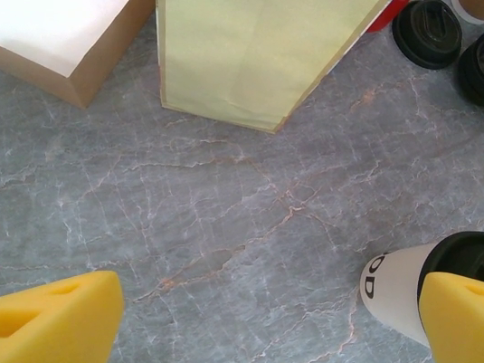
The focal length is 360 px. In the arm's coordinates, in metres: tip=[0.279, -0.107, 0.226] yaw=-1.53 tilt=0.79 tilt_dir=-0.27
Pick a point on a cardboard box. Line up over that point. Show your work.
Cardboard box: pixel (62, 2)
Spot straight below the gripper: (197, 271)
Error right in the picture: about -0.123 m
Error up in the picture: about 0.216 m
Picture right, in the arm's axes = (cos(yaw), sin(yaw)) = (cos(-1.53), sin(-1.53)) = (0.041, -0.999)
Picture up, in the arm's axes = (-sin(yaw), cos(yaw)) = (0.999, 0.041)
Move = error right * picture right + error up * picture up = -0.123 * (0.041, -0.999) + 0.216 * (0.999, 0.041) = (0.211, 0.132) m
Target = tip + move = (0.279, -0.107) + (0.211, 0.132) = (0.490, 0.025) m
Distance to move = sqrt(0.211^2 + 0.132^2) = 0.249 m
Lined up already (within 0.02 m)? 0.249 >= 0.02, so no
